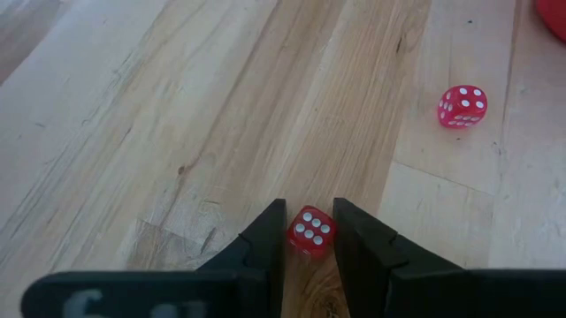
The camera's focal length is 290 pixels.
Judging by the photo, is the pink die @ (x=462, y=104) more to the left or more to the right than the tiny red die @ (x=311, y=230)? Right
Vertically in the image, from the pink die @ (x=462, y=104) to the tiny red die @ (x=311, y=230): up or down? Down
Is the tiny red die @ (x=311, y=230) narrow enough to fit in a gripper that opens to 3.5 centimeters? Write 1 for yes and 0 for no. 1
